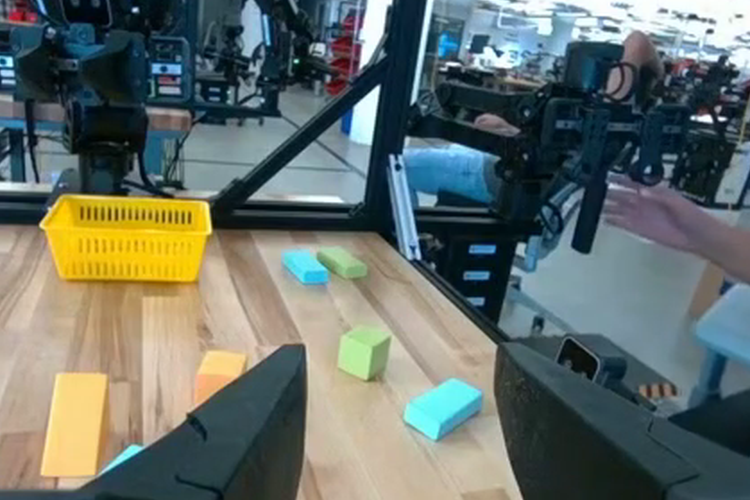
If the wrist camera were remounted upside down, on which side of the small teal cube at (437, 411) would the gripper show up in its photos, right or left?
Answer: Right
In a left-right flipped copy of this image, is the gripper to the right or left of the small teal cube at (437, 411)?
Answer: Right
